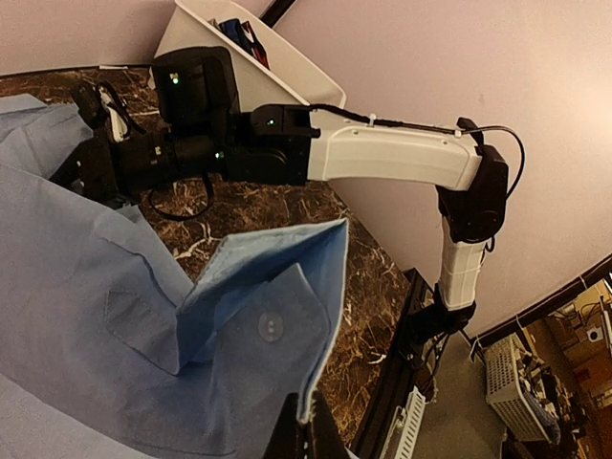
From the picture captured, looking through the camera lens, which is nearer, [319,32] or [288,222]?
[288,222]

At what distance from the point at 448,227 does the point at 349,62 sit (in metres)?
0.512

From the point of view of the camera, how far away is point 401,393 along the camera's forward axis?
49.1 centimetres

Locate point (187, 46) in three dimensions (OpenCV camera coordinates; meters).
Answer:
(-0.174, -0.292, 0.444)

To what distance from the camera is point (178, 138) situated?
28.6 cm

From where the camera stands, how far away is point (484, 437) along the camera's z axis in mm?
577

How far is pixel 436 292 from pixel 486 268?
267 millimetres

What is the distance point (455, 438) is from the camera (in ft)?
1.663

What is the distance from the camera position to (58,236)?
10.51 inches

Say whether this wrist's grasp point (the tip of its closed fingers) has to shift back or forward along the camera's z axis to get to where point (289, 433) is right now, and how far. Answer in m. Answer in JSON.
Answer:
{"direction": "back", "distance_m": 0.024}

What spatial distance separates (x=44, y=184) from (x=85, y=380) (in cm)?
19.7

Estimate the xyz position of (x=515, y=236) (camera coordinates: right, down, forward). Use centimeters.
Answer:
(51.7, 1.4, 66.1)

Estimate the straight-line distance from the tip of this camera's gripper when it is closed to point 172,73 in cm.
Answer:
25.6

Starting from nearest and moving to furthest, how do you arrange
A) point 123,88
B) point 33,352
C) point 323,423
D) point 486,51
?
point 323,423 → point 33,352 → point 123,88 → point 486,51

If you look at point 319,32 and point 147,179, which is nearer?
point 147,179

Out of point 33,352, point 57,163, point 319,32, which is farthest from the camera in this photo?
point 319,32

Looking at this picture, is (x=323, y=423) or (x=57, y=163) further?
(x=57, y=163)

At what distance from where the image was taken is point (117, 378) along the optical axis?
260 millimetres

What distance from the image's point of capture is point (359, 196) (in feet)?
2.612

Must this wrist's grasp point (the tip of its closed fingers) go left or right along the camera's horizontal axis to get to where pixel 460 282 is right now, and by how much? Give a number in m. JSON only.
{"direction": "right", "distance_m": 0.242}

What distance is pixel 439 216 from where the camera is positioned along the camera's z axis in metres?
0.734

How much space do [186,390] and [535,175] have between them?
767 millimetres

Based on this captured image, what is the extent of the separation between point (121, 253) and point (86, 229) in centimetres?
4.6

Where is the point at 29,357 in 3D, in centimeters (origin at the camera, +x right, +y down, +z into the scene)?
(-24.2, 11.4, 21.1)

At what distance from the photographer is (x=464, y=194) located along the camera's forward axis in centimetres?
33.3

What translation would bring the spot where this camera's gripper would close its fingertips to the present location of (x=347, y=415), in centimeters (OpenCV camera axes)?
(6.5, 19.8, 30.3)

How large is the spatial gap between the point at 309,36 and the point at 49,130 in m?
0.637
